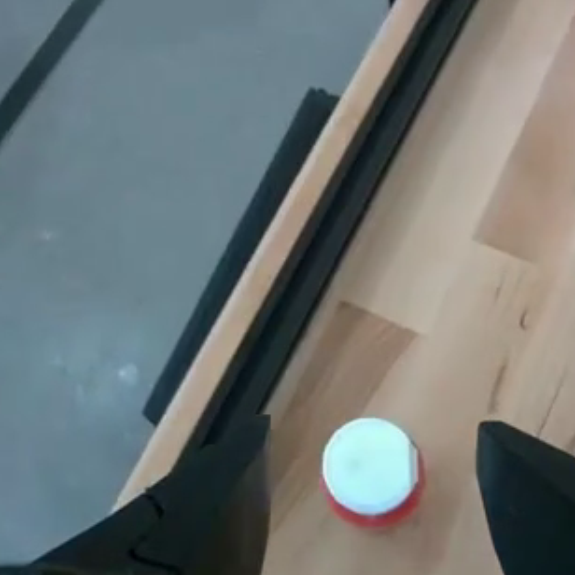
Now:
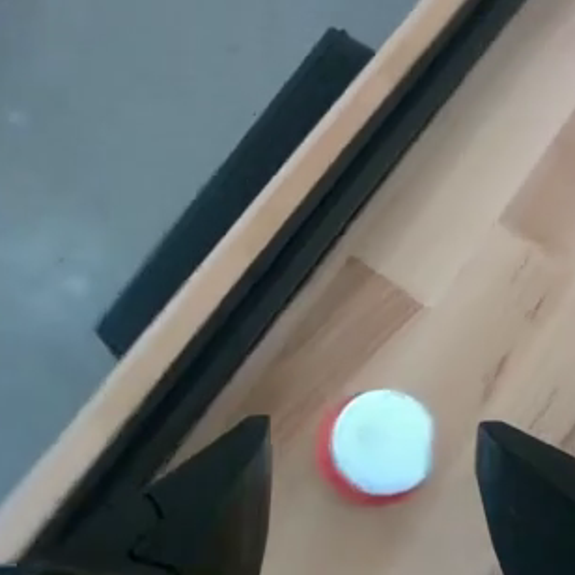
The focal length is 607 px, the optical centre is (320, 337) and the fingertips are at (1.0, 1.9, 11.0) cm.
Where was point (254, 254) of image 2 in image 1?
[257, 308]
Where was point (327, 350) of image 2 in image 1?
[335, 391]
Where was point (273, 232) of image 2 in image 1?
[269, 286]
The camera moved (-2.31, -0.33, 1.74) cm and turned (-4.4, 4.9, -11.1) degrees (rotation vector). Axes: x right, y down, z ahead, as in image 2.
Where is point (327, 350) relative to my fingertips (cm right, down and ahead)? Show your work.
Match in image 1: (335, 391)
Lens distortion: small
With the camera's turn undone = (335, 391) rotated by (4.4, -4.9, 11.1) degrees = (277, 341)
Disparity in x = 277 - 327 = -50 px
Pixels from centre = 277 - 320 = -43 px
Depth = (focal length * move right - pixels from centre * move ahead) / disparity = (607 * (-2.31) - (-43) * 1.74) / (-50) = (-1402.17 - (-74.82)) / (-50) = -1327.35 / (-50) = 26.5 cm
Right of the camera = (x - centre x) * depth / focal length = (327 - 320) * 26.5 / 607 = 0.3 cm
Down from the camera = (y - centre y) * depth / focal length = (350 - 337) * 26.5 / 607 = 0.6 cm
From the fingertips = (right, down, depth) - fingertips = (0.3, 0.6, 26.5) - (1.0, 1.9, 11.0) = (-0.7, -1.3, 15.5) cm
Is that point where the fingertips would close? no
